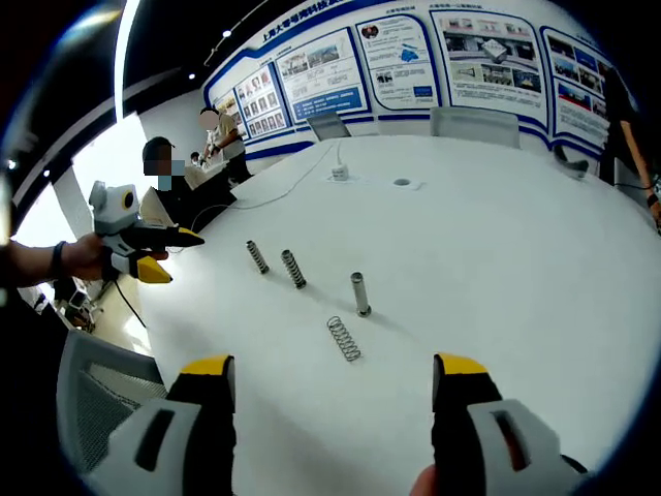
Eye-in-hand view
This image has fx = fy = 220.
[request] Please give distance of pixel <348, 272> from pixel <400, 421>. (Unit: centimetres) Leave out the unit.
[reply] 19.4
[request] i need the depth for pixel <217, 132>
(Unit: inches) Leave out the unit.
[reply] 73.5
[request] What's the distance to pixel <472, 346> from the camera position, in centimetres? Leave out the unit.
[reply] 16.6
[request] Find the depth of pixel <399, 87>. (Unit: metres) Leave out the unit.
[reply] 1.533
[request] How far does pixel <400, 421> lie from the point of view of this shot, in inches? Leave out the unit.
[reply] 5.3
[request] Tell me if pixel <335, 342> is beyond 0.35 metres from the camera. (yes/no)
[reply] No.
